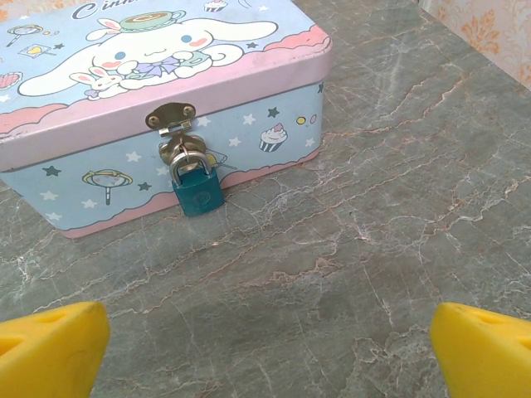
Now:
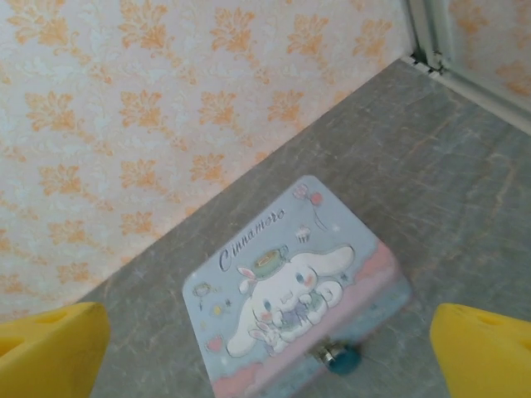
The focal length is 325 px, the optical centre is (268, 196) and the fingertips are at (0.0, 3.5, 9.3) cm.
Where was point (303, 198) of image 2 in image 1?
out of view
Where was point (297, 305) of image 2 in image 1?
[166, 59]
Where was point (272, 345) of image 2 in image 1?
[99, 89]
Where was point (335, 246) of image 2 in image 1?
[254, 20]
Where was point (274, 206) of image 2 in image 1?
out of view
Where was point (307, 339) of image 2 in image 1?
[160, 90]
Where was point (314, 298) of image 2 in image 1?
[196, 56]
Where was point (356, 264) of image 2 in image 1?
[275, 37]
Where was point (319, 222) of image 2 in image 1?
[244, 2]
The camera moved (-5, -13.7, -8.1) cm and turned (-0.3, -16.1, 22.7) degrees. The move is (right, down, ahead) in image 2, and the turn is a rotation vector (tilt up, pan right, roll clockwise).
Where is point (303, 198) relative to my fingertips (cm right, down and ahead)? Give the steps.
Match in image 1: out of view, so can't triangulate
Depth ≈ 29.9 cm
Right of the camera = (x − centre x) × depth ÷ focal length = (303 − 268) × 29.9 ÷ 325 = 3.2 cm
Down from the camera = (y − centre y) × depth ÷ focal length = (198 − 196) × 29.9 ÷ 325 = 0.2 cm
Offset = (right, down, depth) − fingertips = (3.2, 0.2, 29.9) − (0.0, 3.5, 9.3) = (3.2, -3.3, 20.6) cm
Is that point where the fingertips would close? no
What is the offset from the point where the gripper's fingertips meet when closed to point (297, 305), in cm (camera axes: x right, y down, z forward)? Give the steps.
Match in image 1: (166, 59)
Lens distortion: small
Corrected for the turn = (166, 59) rotated by (0.3, 16.1, -22.7) degrees = (216, 96)
Disparity in y = 96 − 305 = -209 px
Pixels from centre = 96 − 196 = -100 px
Depth = (focal length × move down − pixels from centre × move ahead) ÷ disparity = (325 × (-13.7) − (-100) × (-8.1)) ÷ (-209) = (-4452.5 − 810) ÷ (-209) = -5262.5 ÷ (-209) = 25.2 cm
Right of the camera = (x − centre x) × depth ÷ focal length = (297 − 268) × 25.2 ÷ 325 = 2.2 cm
Down from the camera = (y − centre y) × depth ÷ focal length = (305 − 196) × 25.2 ÷ 325 = 8.5 cm
Offset = (right, down, depth) − fingertips = (2.2, 8.5, 25.2) − (0.0, 3.5, 9.3) = (2.2, 5.0, 15.9) cm
Is that point where the fingertips would close? no
